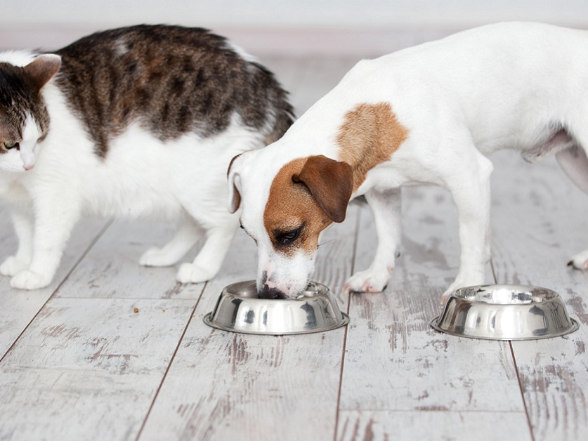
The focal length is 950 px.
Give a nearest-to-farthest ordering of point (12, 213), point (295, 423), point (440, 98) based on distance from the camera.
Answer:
1. point (295, 423)
2. point (440, 98)
3. point (12, 213)

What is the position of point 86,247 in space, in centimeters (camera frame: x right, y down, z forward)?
(-73, 9, 333)

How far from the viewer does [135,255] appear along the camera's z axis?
325cm

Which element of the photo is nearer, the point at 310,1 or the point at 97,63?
the point at 97,63

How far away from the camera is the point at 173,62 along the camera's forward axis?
114 inches

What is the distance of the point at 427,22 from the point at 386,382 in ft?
17.6

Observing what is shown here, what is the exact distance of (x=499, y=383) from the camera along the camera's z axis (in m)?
2.13

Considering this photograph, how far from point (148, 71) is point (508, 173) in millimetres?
2069

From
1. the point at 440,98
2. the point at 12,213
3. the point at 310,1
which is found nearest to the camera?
the point at 440,98

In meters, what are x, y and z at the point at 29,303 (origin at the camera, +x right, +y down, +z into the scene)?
(-0.77, 0.24, 2.74)

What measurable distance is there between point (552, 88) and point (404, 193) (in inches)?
56.1

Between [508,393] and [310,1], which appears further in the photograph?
[310,1]

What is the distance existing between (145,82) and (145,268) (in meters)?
0.62

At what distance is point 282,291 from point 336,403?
45 cm

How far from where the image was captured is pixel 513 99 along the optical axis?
105 inches

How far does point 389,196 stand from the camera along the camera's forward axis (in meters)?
2.84

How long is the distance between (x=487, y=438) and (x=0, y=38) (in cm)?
635

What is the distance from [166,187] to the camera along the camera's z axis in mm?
2880

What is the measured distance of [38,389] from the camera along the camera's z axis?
2134 mm

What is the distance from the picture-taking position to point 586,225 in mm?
3526

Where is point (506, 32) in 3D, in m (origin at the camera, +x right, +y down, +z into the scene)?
(0.61, -0.54, 2.73)

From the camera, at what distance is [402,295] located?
109 inches

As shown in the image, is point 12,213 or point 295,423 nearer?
point 295,423
